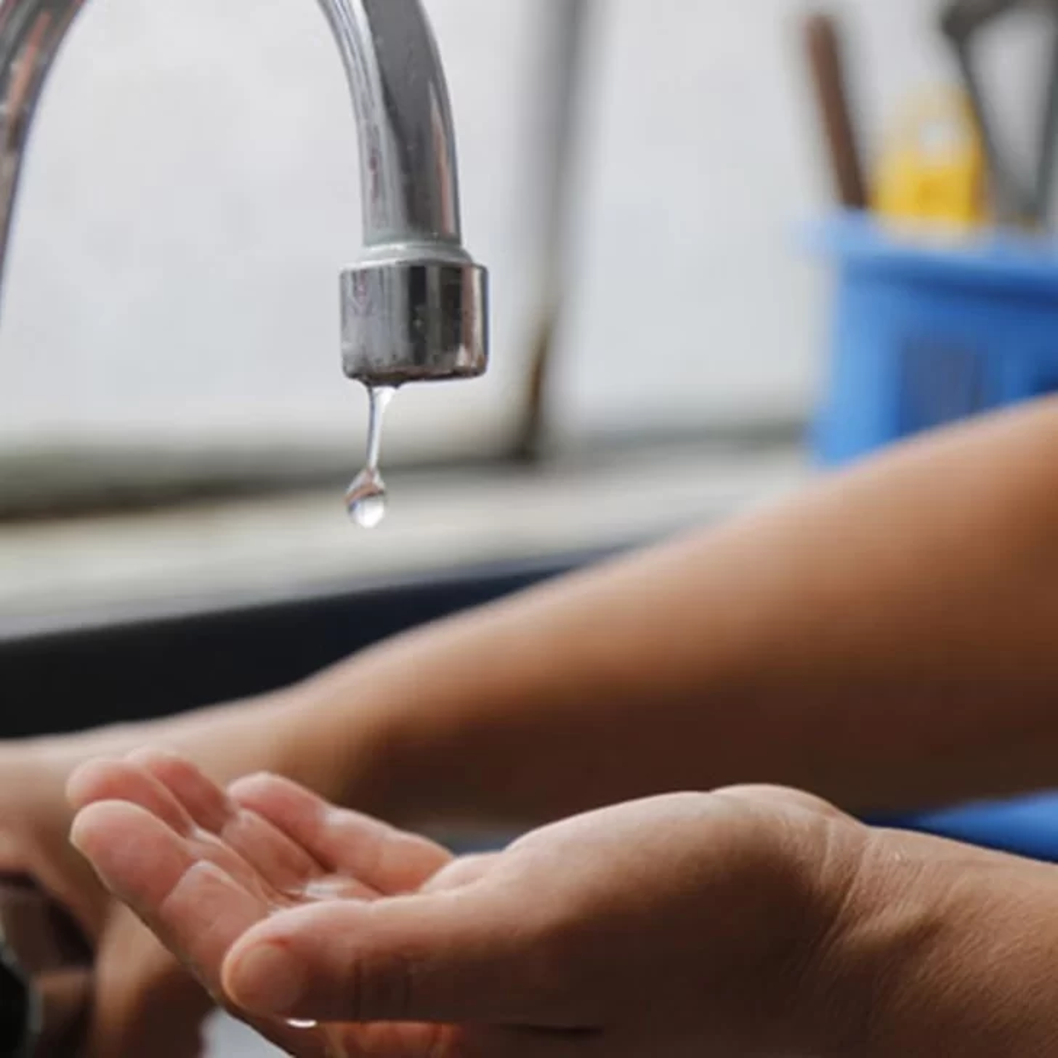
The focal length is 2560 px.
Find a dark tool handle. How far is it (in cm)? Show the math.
Position in the image: (836, 109)
Edge pixels: (817, 13), (855, 208)
Size in pixels = √((855 − 817)² + (208 − 13)²) = 199 px
Actual size ≈ 9.5 cm
Depth = focal length × actual size ÷ size in pixels = 2560 × 9.5 ÷ 199 = 122.2 cm
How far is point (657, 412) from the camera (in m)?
1.521
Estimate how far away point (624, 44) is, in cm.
139.8
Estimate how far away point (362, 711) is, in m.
0.779
